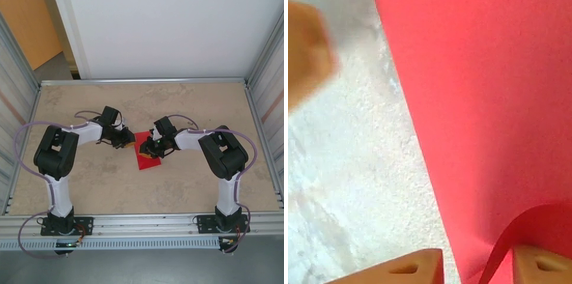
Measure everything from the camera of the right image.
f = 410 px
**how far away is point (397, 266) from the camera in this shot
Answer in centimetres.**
8.4 centimetres, roughly.

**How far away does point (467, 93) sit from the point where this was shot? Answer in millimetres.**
Around 87 millimetres.

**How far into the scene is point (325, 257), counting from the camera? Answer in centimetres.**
25.5 centimetres or so.

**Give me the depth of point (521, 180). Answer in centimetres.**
Close to 8.3 centimetres.

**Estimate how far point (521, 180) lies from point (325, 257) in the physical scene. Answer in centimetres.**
My estimate is 20.0 centimetres.

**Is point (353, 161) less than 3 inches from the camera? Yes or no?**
No

